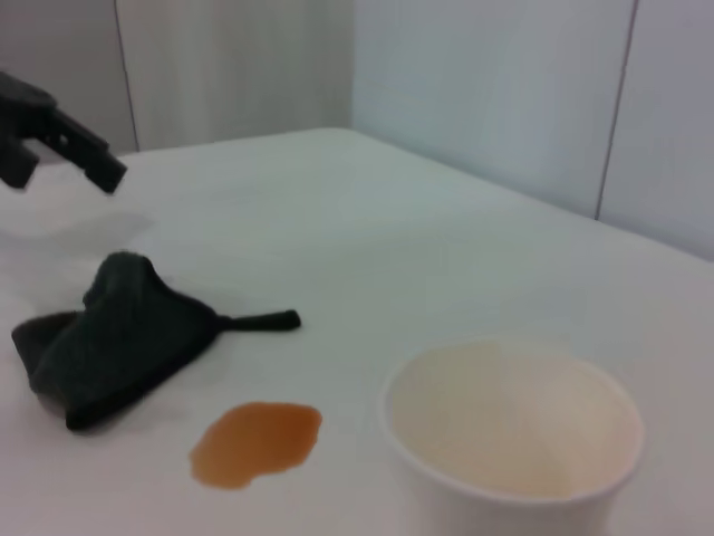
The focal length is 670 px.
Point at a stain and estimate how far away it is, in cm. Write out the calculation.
Position in the image: (261, 438)
Edge pixels: (192, 465), (320, 416)
Size in pixels = sqrt((320 - 192)^2 + (465 - 416)^2) = 137 px
Actual size ≈ 6.1 cm
Distance = focal length * actual size / size in pixels = 670 * 6.1 / 137 = 29.8 cm
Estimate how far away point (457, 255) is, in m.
0.493
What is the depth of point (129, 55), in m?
1.577
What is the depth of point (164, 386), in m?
0.334
